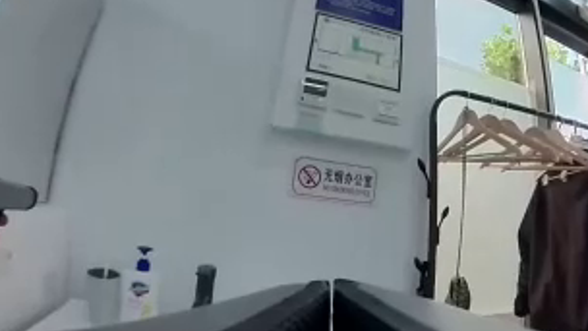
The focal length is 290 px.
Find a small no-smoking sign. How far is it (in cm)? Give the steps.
Location: (316, 177)
Endpoints: (292, 175), (374, 187)
Size in pixels = sqrt((374 - 292)**2 + (187 - 175)**2) = 83 px
True size ~ 24.4 cm
Distance = focal length * true size / size in pixels = 290 * 24.4 / 83 = 85.3 cm
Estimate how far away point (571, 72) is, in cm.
173.6
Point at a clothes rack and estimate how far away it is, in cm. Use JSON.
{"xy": [482, 97], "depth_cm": 95.4}
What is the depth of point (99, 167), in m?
0.656
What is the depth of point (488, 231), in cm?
120.1
